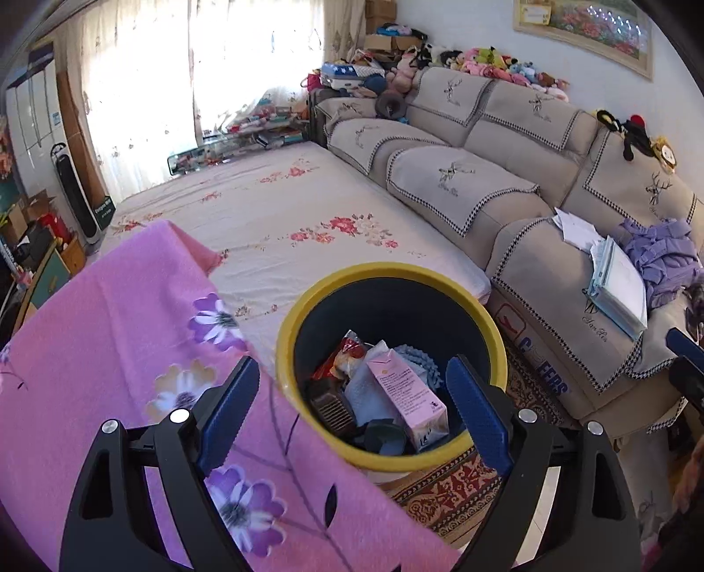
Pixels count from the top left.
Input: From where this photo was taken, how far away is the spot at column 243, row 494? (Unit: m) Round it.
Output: It's about 0.13 m away.
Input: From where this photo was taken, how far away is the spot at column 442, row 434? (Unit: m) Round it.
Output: It's about 0.24 m away.
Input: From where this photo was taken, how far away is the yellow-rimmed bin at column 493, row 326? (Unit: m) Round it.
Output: It's about 0.27 m away.
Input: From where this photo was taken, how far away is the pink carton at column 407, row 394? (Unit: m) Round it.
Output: It's about 0.25 m away.
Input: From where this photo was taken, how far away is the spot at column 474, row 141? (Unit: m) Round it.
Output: It's about 1.35 m away.
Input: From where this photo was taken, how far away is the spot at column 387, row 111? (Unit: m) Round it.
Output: It's about 1.73 m away.
